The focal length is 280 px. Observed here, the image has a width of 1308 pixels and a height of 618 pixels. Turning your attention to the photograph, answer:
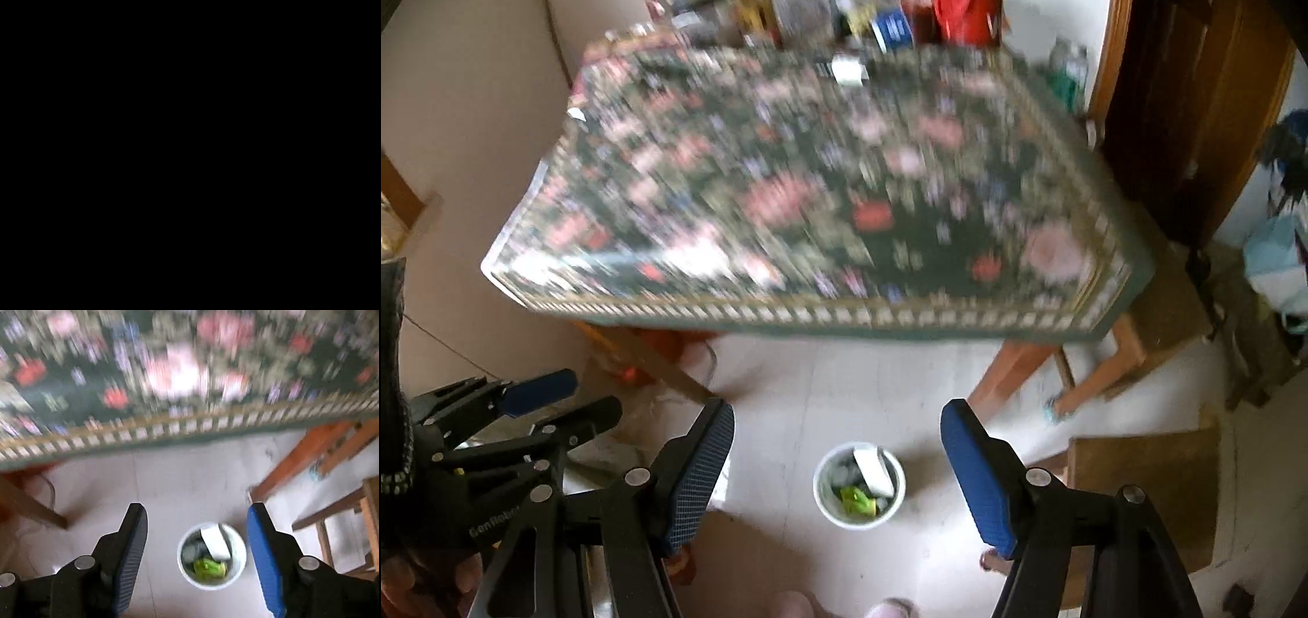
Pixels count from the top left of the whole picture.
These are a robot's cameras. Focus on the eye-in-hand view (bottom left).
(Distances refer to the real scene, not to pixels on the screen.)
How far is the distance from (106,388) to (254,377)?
0.127m

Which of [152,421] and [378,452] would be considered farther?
[378,452]

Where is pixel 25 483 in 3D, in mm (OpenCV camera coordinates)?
(-594, 82, 875)

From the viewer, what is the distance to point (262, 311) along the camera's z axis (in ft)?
0.851

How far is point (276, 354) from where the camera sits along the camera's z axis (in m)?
0.232

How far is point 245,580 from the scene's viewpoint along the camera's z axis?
0.830 metres

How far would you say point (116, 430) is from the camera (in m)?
0.266

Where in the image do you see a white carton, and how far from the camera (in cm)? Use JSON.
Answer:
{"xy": [216, 541], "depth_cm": 73.9}

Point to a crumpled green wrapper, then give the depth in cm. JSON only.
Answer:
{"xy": [208, 567], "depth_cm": 74.9}

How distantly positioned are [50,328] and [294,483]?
0.934 m

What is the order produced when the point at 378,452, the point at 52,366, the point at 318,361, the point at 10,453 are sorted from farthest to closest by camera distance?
the point at 378,452 > the point at 10,453 > the point at 318,361 > the point at 52,366

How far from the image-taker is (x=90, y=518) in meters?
0.865

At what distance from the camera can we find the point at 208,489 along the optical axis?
94.6 centimetres

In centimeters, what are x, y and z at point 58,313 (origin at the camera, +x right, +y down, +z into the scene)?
(-14.2, -15.6, 23.8)

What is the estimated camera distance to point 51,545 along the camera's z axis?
31.95 inches

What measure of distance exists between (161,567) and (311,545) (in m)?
0.524

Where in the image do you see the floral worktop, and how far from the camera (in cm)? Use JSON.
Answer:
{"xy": [125, 332], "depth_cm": 23.0}

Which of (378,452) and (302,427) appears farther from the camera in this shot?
(378,452)

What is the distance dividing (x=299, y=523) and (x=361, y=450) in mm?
469

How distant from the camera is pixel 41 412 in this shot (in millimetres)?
215
